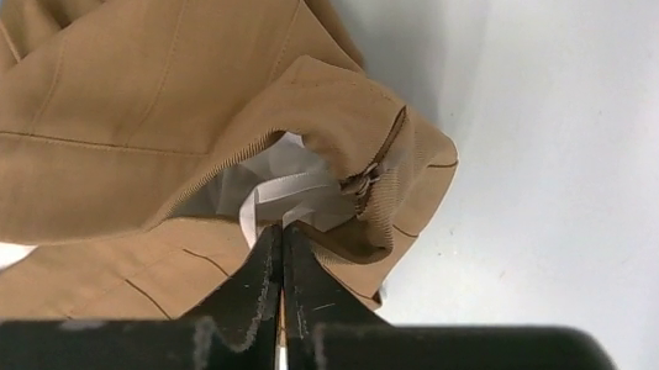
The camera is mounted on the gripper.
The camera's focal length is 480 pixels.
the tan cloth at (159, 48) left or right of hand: left
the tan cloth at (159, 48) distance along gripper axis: 3.5 in
